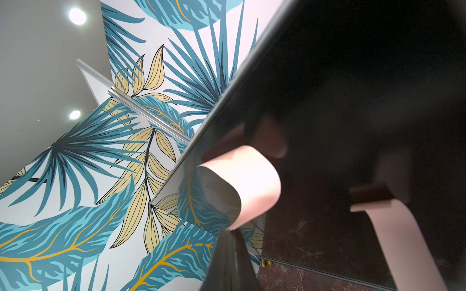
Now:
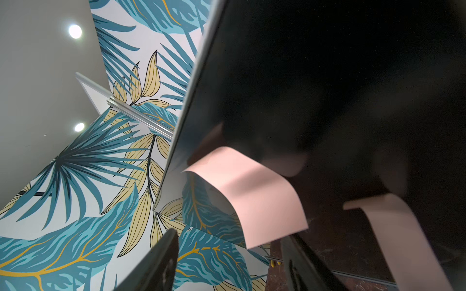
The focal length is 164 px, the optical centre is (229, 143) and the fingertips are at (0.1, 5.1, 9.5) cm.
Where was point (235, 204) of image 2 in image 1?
[243, 202]
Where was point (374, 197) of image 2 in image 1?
[379, 201]
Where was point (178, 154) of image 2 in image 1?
[196, 149]
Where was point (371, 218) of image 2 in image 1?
[375, 222]
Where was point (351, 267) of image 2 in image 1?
[340, 270]
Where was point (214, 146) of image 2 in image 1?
[236, 144]
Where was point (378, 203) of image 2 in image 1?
[383, 208]
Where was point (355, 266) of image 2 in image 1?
[344, 269]
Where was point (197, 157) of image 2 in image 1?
[216, 153]
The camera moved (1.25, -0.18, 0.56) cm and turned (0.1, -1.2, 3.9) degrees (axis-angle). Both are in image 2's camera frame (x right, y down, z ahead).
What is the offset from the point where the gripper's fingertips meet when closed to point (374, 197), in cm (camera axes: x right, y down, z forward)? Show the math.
Match in image 1: (379, 201)
Lens distortion: small
Without the rotation = (379, 201) rotated by (-0.1, 1.2, -3.9) degrees = (389, 192)
Disparity in x = 389 − 374 = 15 px
Pixels from centre = 389 − 229 = 160 px
Depth = (focal length × move right − pixels from centre × move ahead) / disparity = (164 × 1.25 − 160 × 0.56) / 15 = (205 − 89.6) / 15 = 115.4 / 15 = 7.7 cm
Right of the camera = (x − centre x) × depth / focal length = (374 − 229) × 7.7 / 164 = 6.8 cm
Down from the camera = (y − centre y) × depth / focal length = (197 − 143) × 7.7 / 164 = 2.5 cm
Offset = (right, down, depth) − fingertips = (6.8, 2.5, 7.7) − (0.1, 5.1, 9.5) = (6.7, -2.6, -1.8) cm
Between the fingers? no
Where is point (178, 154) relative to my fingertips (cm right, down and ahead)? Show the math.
Match in image 1: (196, 149)
Lens distortion: small
Without the rotation = (196, 149) rotated by (-0.1, 1.2, -3.9) degrees = (200, 151)
Disparity in x = 200 − 178 = 22 px
Pixels from centre = 200 − 229 = -29 px
Depth = (focal length × move right − pixels from centre × move ahead) / disparity = (164 × 1.25 − (-29) × 0.56) / 22 = (205 − (-16.24)) / 22 = 221.24 / 22 = 10.1 cm
Right of the camera = (x − centre x) × depth / focal length = (178 − 229) × 10.1 / 164 = -3.1 cm
Down from the camera = (y − centre y) × depth / focal length = (154 − 143) × 10.1 / 164 = 0.7 cm
Offset = (right, down, depth) − fingertips = (-3.1, 0.7, 10.1) − (0.1, 5.1, 9.5) = (-3.2, -4.4, 0.6) cm
Between the fingers? no
